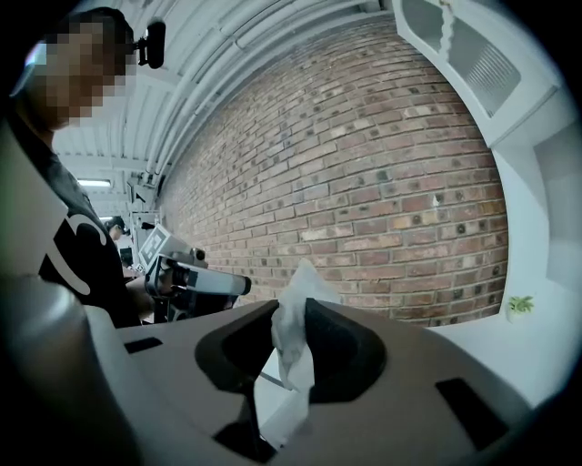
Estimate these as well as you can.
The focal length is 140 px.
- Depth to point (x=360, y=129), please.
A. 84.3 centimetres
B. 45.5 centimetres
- B
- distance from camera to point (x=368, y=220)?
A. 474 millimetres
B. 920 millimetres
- A
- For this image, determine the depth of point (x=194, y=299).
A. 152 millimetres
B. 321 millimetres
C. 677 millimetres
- A
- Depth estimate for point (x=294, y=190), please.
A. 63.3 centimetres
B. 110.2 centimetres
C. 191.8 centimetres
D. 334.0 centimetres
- A
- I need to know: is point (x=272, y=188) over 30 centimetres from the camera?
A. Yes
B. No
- A
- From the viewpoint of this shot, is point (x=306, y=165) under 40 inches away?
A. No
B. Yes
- B
